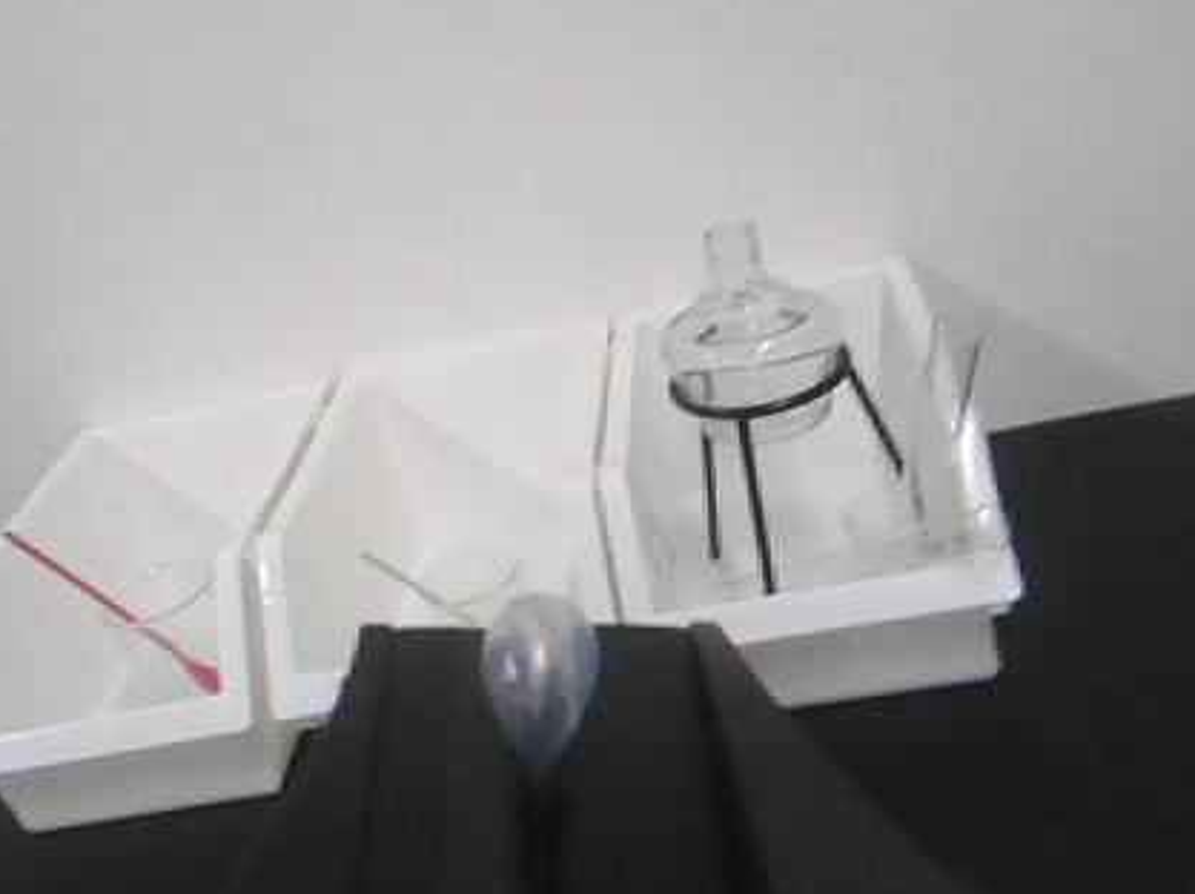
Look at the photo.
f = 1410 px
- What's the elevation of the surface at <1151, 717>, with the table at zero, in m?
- around 0.000 metres
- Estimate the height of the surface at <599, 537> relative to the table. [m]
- around 0.090 metres
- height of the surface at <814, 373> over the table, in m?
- around 0.127 metres
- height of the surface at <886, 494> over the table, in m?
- around 0.051 metres
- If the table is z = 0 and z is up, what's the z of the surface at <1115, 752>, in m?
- around 0.000 metres
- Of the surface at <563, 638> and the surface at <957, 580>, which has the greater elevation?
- the surface at <563, 638>
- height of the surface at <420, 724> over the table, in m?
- around 0.322 metres
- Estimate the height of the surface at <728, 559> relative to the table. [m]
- around 0.019 metres
